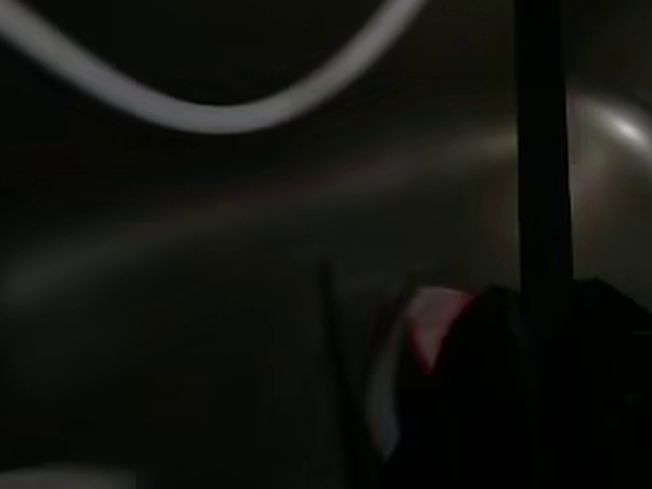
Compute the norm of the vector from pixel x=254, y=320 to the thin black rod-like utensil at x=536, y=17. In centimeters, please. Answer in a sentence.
A string stretched from pixel x=254, y=320 to the thin black rod-like utensil at x=536, y=17 would measure 36.5cm.
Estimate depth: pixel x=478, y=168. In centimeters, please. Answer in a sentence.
Pixel x=478, y=168 appears at a camera distance of 55.0cm.
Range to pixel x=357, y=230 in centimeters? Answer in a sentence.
The image puts pixel x=357, y=230 at a depth of 50.6cm.
